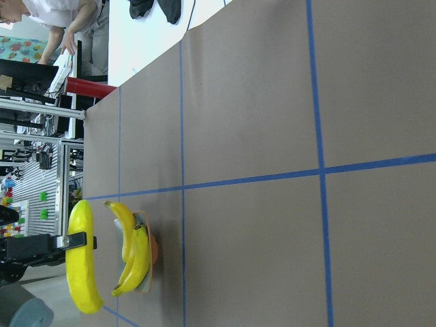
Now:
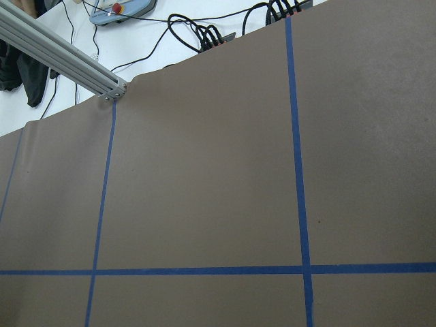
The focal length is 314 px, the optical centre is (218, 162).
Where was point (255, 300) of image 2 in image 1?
out of view
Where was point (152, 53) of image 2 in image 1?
out of view
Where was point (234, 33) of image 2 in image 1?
out of view
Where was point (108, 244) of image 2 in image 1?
[337, 138]
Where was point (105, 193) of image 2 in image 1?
[315, 81]
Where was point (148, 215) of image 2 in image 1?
[397, 93]
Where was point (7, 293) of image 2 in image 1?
[213, 202]
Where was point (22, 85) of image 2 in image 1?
[155, 4]
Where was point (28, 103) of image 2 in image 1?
[169, 21]
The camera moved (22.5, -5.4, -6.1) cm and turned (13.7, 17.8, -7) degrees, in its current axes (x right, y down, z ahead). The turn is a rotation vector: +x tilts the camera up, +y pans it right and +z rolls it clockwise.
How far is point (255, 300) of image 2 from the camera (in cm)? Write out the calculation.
Match in image 1: out of view, so can't triangulate
Depth ≈ 40.7 cm
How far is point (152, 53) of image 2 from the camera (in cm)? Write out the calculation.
Match in image 1: out of view, so can't triangulate
Depth ≈ 87.2 cm
